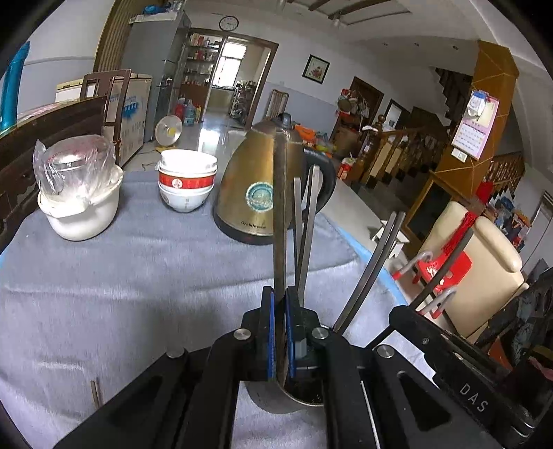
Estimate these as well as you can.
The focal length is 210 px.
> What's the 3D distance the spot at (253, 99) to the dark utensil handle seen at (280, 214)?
about 449.1cm
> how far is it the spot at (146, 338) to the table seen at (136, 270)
about 11.1cm
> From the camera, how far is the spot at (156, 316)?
about 22.2cm
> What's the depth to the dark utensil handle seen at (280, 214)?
about 9.9cm
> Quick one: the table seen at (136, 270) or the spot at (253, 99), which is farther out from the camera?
the spot at (253, 99)
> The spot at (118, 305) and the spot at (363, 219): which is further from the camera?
the spot at (363, 219)
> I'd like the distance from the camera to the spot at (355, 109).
about 427.3cm
